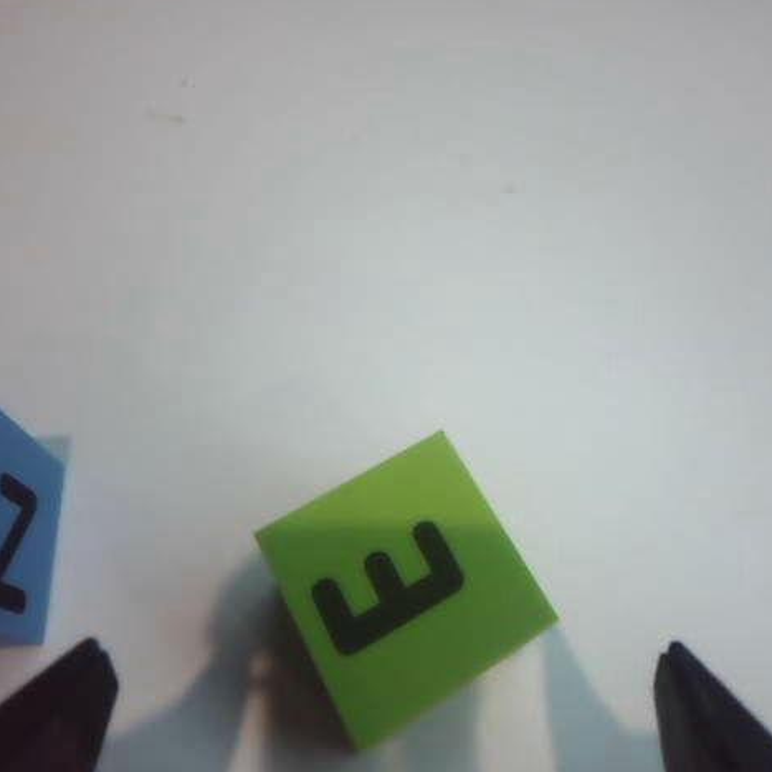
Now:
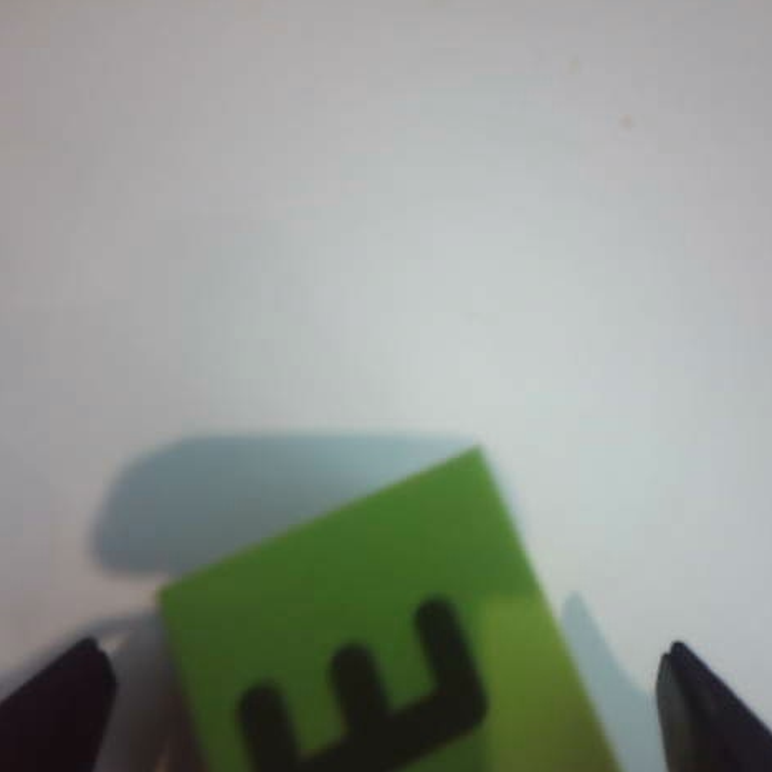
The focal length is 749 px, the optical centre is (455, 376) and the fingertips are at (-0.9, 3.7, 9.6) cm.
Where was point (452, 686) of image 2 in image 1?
[440, 570]
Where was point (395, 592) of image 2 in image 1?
[401, 520]
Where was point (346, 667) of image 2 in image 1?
[374, 564]
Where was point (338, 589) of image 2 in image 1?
[362, 522]
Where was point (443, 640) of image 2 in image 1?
[432, 544]
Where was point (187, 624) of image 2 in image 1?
[276, 548]
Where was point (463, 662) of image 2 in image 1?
[445, 554]
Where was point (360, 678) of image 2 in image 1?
[384, 570]
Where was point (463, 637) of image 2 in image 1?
[445, 541]
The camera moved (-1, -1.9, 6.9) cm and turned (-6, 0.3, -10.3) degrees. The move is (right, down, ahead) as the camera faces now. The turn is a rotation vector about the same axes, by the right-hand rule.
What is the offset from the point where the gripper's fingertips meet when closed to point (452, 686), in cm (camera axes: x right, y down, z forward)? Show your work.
Match in image 1: (440, 570)
Lens distortion: small
Without the rotation = (440, 570) rotated by (6, -0.3, 10.3) degrees = (410, 483)
Parallax in y = 483 - 686 = -203 px
Pixels from centre = 483 - 376 = 107 px
Depth = (focal length * move down - pixels from centre * move ahead) / parallax = (749 * (-1.9) - 107 * 6.9) / (-203) = (-1423.1 - 738.3) / (-203) = -2161.4 / (-203) = 10.6 cm
Right of the camera = (x - centre x) * depth / focal length = (452 - 455) * 10.6 / 749 = 0.0 cm
Down from the camera = (y - centre y) * depth / focal length = (686 - 376) * 10.6 / 749 = 4.4 cm
Offset = (right, down, depth) - fingertips = (0.0, 4.4, 10.6) - (-0.9, 3.7, 9.6) = (0.9, 0.7, 1.0) cm
Is that point where the fingertips would close? maybe
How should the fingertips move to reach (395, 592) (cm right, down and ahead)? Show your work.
Match in image 1: (401, 520)
Lens distortion: small
Without the rotation = (401, 520) rotated by (6, -0.3, 10.3) degrees = (380, 428)
Parallax in y = 428 - 592 = -164 px
Pixels from centre = 428 - 376 = 52 px
Depth = (focal length * move down - pixels from centre * move ahead) / parallax = (749 * (-1.9) - 52 * 6.9) / (-164) = (-1423.1 - 358.8) / (-164) = -1781.9 / (-164) = 10.9 cm
Right of the camera = (x - centre x) * depth / focal length = (395 - 455) * 10.9 / 749 = -0.9 cm
Down from the camera = (y - centre y) * depth / focal length = (592 - 376) * 10.9 / 749 = 3.1 cm
Offset = (right, down, depth) - fingertips = (-0.9, 3.1, 10.9) - (-0.9, 3.7, 9.6) = (0.0, -0.6, 1.3) cm
Is that point where the fingertips would close? maybe
